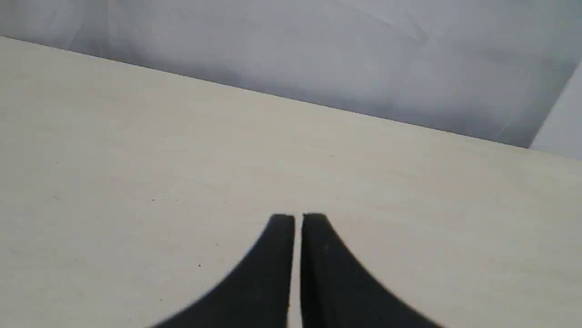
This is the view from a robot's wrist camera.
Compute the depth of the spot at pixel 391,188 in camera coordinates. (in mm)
Roughly 502 mm.
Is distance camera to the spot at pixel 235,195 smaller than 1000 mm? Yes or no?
yes
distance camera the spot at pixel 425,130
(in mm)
About 675 mm from the camera.
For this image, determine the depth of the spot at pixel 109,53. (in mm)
It's roughly 751 mm from the lens.
